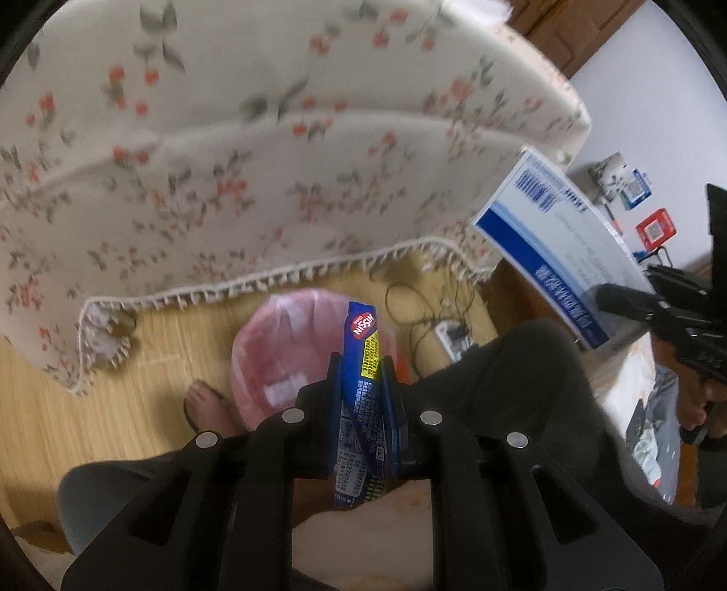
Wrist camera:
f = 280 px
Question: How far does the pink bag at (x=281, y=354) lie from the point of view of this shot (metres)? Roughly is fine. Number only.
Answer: 0.60

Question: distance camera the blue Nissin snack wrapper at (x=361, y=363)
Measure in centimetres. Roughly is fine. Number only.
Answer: 11

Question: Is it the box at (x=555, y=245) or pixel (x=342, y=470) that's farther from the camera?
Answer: box at (x=555, y=245)

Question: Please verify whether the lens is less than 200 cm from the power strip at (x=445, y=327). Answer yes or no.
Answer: yes

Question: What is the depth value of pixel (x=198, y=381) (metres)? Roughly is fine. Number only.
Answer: 0.59

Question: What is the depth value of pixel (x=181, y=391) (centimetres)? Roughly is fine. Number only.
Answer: 57

